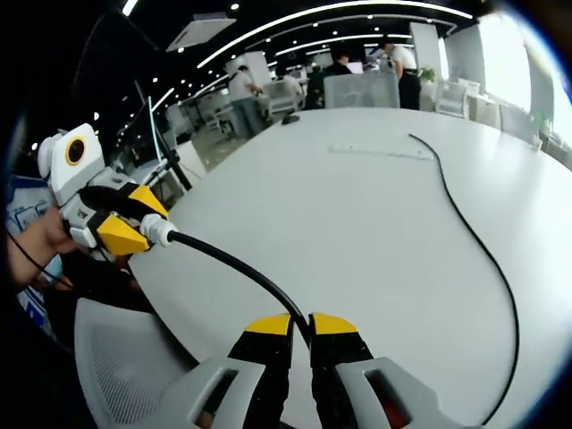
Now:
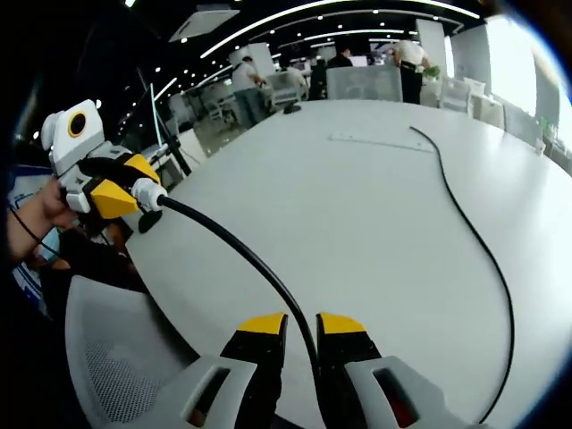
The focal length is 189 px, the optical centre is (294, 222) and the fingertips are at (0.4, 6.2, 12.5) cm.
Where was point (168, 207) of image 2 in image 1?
[177, 241]
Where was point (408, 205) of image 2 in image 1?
[411, 215]
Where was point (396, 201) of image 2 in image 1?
[398, 213]
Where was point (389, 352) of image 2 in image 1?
[383, 354]
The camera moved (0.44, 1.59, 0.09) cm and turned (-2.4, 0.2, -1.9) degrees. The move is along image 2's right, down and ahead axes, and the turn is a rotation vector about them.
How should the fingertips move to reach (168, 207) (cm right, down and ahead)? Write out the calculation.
Same point in image 1: (177, 241)
Lens distortion: too large to triangulate
Depth by eye ~ 10.3 cm
Right of the camera ~ -8.2 cm
Down from the camera ~ -0.9 cm
Offset = (right, down, depth) - fingertips = (-8.2, -0.9, 10.3) - (0.4, 6.2, 12.5) = (-8.6, -7.1, -2.2) cm
Is that point where the fingertips would close? no
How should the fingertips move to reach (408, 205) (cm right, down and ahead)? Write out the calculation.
Same point in image 1: (411, 215)
Lens distortion: too large to triangulate
Depth by eye ~ 27.3 cm
Right of the camera ~ 19.1 cm
Down from the camera ~ -2.9 cm
Offset = (right, down, depth) - fingertips = (19.1, -2.9, 27.3) - (0.4, 6.2, 12.5) = (18.7, -9.1, 14.8) cm
Is that point where the fingertips would close? no
